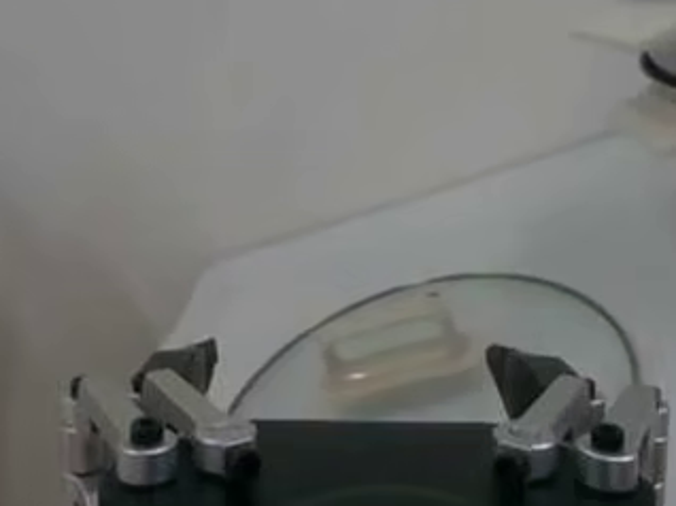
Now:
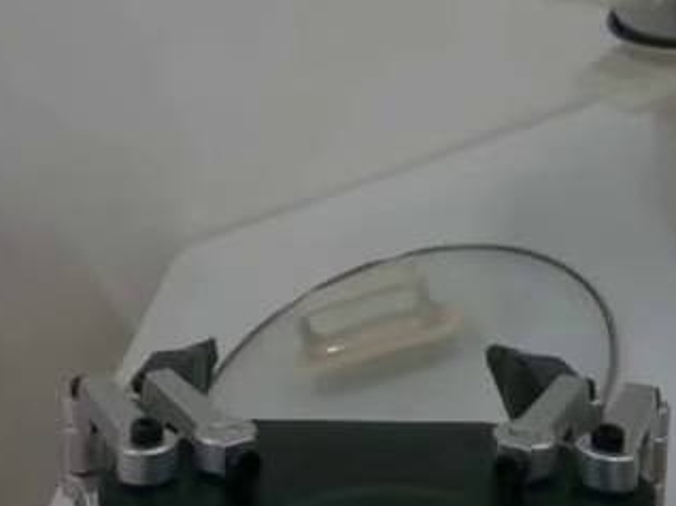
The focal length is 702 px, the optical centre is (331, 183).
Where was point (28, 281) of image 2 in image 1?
[59, 291]
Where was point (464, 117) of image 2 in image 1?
[493, 144]
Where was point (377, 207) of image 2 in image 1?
[404, 231]
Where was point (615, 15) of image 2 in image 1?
[648, 56]
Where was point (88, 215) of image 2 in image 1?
[119, 229]
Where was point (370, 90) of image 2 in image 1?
[401, 114]
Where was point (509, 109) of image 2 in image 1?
[538, 137]
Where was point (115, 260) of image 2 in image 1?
[145, 273]
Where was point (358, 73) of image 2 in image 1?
[389, 97]
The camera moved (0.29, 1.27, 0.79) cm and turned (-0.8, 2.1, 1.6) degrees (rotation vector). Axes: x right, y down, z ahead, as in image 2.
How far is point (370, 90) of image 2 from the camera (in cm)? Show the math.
In image 1: (401, 114)
Lens distortion: small
Without the rotation = (401, 114) rotated by (0.8, -2.1, -1.6) degrees = (373, 103)
Disparity in y = 103 - 90 = 13 px
Pixels from centre = 103 - 183 = -80 px
Depth = (focal length × move down - pixels from centre × move ahead) / disparity = (702 × 1.27 - (-80) × 0.79) / 13 = (891.54 - (-63.2)) / 13 = 954.74 / 13 = 73.4 cm
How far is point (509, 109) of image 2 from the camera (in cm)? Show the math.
In image 1: (538, 137)
Lens distortion: small
Without the rotation = (538, 137) rotated by (0.8, -2.1, -1.6) degrees = (509, 122)
Disparity in y = 122 - 109 = 13 px
Pixels from centre = 122 - 183 = -61 px
Depth = (focal length × move down - pixels from centre × move ahead) / disparity = (702 × 1.27 - (-61) × 0.79) / 13 = (891.54 - (-48.19)) / 13 = 939.73 / 13 = 72.3 cm
